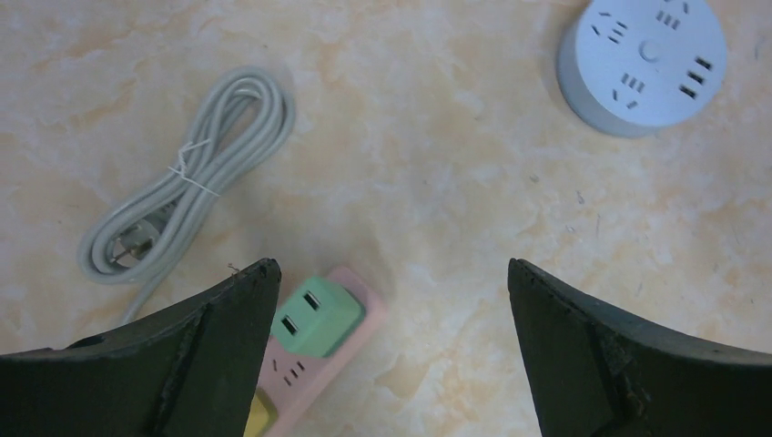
**Question:** Which side of the green plug, right or left as the camera sees it, would you poke so that it slides closer to the round white socket hub? Return JSON.
**Answer:** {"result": "left"}

**Question:** Which direction, left or right, in the image should the round white socket hub be carried to place it onto the green plug? Return JSON.
**Answer:** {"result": "left"}

